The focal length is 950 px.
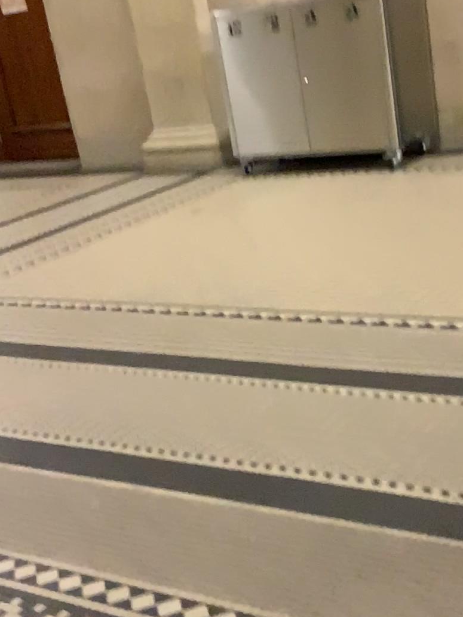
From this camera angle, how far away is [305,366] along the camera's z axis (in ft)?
9.13

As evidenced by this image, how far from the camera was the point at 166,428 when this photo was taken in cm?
252

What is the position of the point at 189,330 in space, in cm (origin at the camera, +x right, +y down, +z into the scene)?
(-14, 7, 327)

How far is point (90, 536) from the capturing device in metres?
2.07

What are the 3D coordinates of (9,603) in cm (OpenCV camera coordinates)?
(-42, 56, 188)

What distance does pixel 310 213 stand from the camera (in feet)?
15.4

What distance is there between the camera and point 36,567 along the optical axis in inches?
78.4

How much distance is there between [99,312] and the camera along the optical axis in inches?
143

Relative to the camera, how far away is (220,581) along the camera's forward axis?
1828 millimetres

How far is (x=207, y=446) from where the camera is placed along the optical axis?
2374 millimetres

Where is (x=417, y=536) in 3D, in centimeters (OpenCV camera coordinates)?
(36, 44, 185)

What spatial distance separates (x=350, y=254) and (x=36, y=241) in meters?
1.94

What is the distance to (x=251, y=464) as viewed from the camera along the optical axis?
7.35 feet
